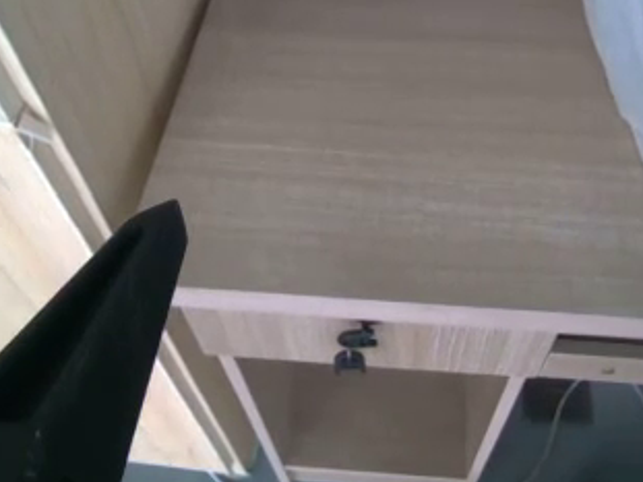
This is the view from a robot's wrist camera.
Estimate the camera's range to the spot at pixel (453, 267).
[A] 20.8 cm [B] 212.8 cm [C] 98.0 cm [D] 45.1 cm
D

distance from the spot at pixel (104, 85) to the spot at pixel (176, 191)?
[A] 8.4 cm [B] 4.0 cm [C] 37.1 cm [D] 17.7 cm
A

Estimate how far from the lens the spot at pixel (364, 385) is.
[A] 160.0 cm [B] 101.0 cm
B

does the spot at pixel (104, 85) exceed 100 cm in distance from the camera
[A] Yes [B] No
B

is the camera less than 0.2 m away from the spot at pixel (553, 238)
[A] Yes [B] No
B

